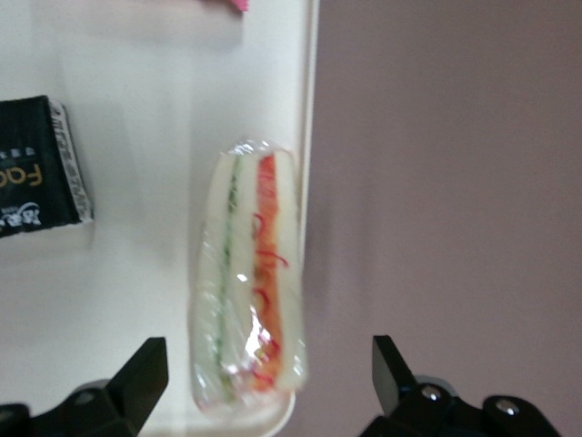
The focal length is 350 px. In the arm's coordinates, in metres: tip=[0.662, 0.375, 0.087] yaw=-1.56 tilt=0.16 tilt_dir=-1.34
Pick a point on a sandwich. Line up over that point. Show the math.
Sandwich: pixel (246, 282)
Spot straight below the gripper: (270, 325)
Offset right in the image ≈ -0.011 m
Offset up in the image ≈ 0.020 m
Image right, in the arm's axes = (cos(yaw), sin(yaw)) = (cos(-1.56), sin(-1.56)) = (0.011, -1.000)
Image up, in the arm's axes = (-sin(yaw), cos(yaw)) = (1.000, 0.011)
Move = offset right × image right + offset up × image up = -0.011 × (0.011, -1.000) + 0.020 × (1.000, 0.011) = (0.020, 0.011) m
Goal = tip + move = (0.662, 0.375) + (0.020, 0.011) = (0.682, 0.386) m
Length of the move = √(0.020² + 0.011²) = 0.023 m
Already lined up (within 0.02 m)? 0.023 ≥ 0.02, so no
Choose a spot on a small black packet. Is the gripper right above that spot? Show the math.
Small black packet: pixel (36, 168)
Spot straight below the gripper: (270, 325)
Offset right in the image ≈ -0.121 m
Offset up in the image ≈ 0.079 m
Image right, in the arm's axes = (cos(yaw), sin(yaw)) = (cos(-1.56), sin(-1.56)) = (0.011, -1.000)
Image up, in the arm's axes = (-sin(yaw), cos(yaw)) = (1.000, 0.011)
Move = offset right × image right + offset up × image up = -0.121 × (0.011, -1.000) + 0.079 × (1.000, 0.011) = (0.078, 0.122) m
Goal = tip + move = (0.662, 0.375) + (0.078, 0.122) = (0.740, 0.497) m
Length of the move = √(0.078² + 0.122²) = 0.145 m
Lined up (within 0.02 m)? 0.145 ≥ 0.02, so no
